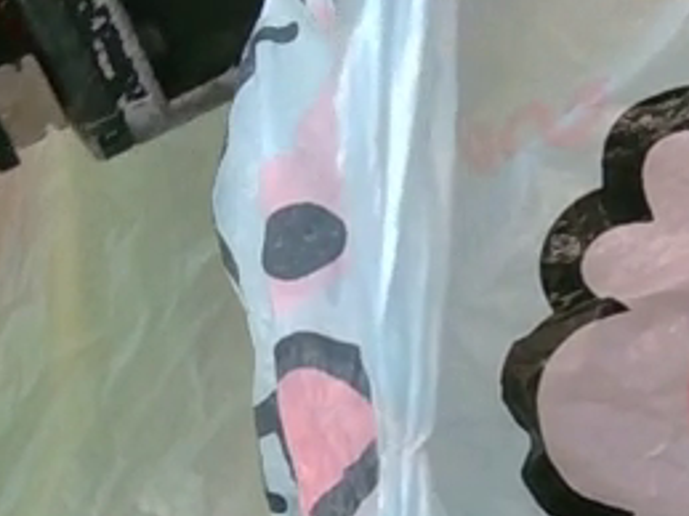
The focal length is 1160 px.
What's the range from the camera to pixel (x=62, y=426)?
0.22m
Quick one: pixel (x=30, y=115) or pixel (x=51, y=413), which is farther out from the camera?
pixel (x=51, y=413)
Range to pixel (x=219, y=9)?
0.15m
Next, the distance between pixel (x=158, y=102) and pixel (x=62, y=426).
0.09m
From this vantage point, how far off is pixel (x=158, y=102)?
0.14m
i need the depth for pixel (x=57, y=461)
0.21m
